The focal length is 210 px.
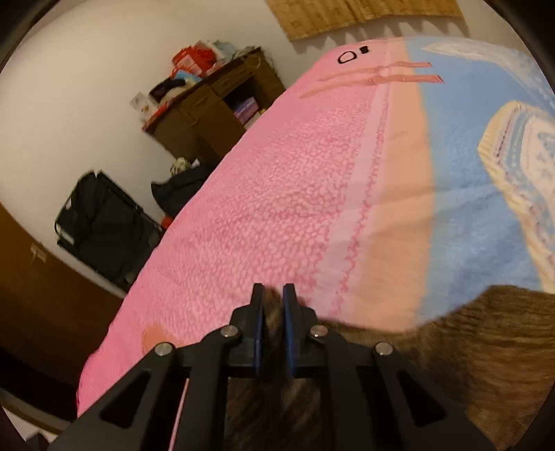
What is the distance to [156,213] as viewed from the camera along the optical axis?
1.51m

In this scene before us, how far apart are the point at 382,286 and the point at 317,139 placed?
177mm

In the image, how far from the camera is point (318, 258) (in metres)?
0.13

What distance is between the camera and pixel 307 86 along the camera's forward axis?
1.241ft

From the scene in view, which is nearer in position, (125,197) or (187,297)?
(187,297)

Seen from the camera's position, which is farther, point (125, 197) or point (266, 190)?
point (125, 197)

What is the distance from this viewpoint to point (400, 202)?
12.3cm

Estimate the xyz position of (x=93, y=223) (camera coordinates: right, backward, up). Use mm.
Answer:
(-1136, -1008, 88)

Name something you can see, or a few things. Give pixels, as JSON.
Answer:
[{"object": "brown knitted garment", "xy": [486, 347]}]

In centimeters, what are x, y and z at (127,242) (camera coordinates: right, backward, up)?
(-94.7, -116.6, -3.4)

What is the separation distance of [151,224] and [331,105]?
1416mm

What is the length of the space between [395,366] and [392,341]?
0.03 metres

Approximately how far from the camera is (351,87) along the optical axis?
0.892ft

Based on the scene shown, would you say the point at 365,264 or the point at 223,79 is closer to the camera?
the point at 365,264

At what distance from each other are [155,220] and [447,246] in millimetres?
1747

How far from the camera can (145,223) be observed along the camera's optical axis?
1.28 m

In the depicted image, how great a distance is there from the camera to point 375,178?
0.477 ft

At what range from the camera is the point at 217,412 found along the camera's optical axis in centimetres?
4.2
